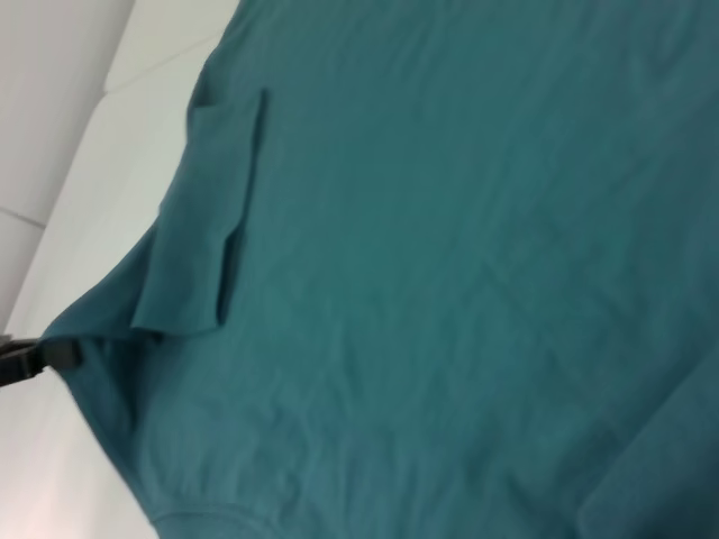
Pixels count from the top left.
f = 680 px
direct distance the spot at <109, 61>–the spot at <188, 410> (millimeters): 639
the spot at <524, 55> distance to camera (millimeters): 327
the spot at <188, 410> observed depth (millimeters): 432
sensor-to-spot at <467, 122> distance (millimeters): 339
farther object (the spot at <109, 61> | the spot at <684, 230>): spot at <109, 61>
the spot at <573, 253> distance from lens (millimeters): 269
